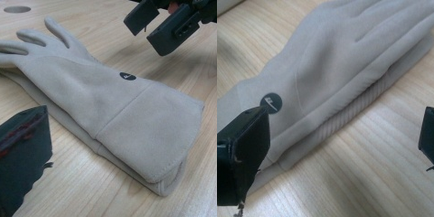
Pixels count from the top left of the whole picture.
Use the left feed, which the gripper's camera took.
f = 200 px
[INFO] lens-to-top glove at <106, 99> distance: 16 cm
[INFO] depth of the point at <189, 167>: 15 cm
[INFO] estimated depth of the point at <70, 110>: 17 cm
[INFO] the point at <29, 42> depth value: 22 cm
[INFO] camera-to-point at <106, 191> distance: 13 cm
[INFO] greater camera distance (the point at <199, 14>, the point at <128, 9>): The point at <128, 9>
